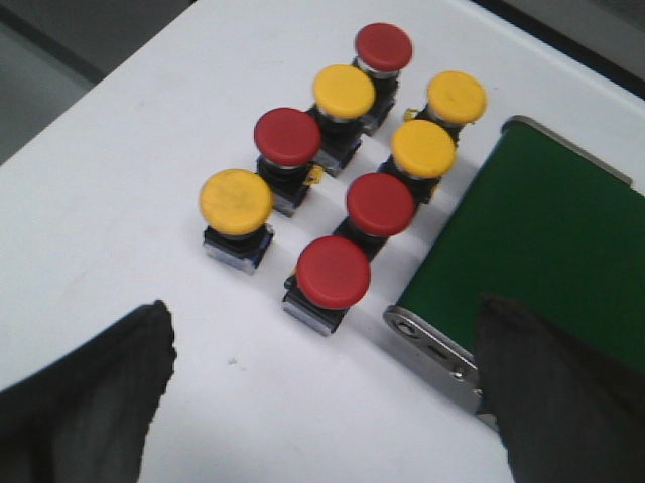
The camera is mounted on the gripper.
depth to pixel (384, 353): 311 mm
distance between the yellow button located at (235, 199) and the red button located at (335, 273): 65 mm
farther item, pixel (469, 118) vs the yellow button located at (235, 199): Pixel (469, 118)
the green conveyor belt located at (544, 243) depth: 281 mm
